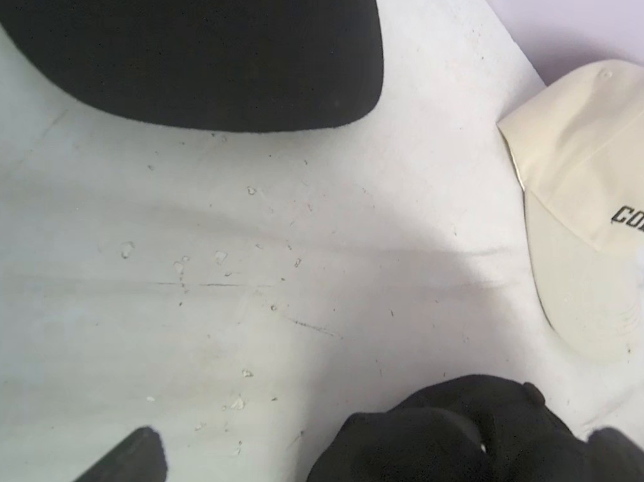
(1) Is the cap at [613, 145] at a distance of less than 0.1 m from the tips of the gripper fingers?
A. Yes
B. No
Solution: B.
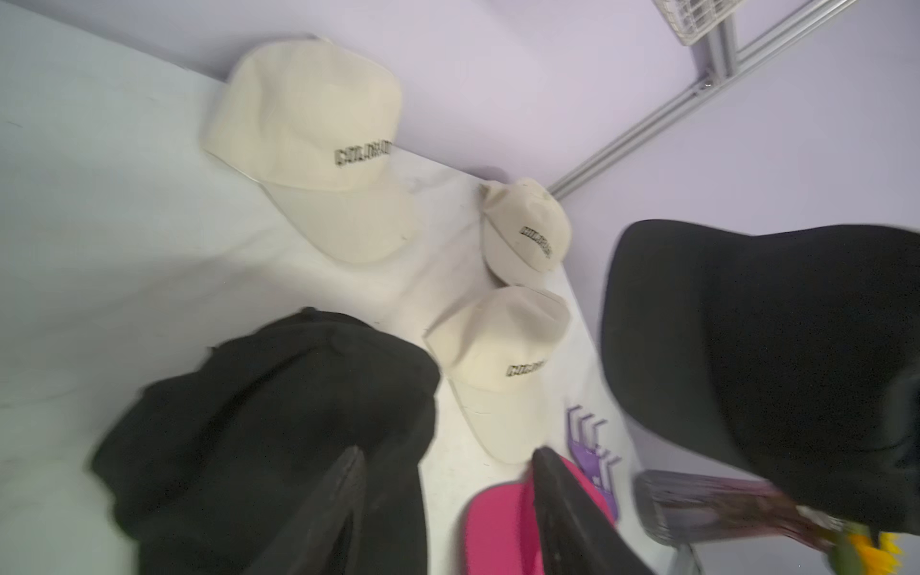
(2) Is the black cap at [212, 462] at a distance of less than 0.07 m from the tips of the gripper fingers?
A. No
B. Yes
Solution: A.
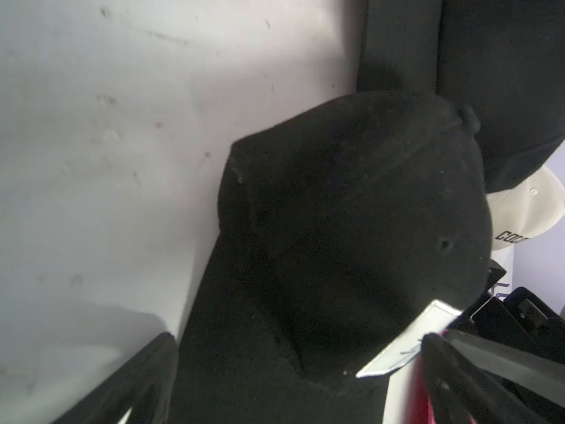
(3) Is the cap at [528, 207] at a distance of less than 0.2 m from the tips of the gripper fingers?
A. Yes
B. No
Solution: B.
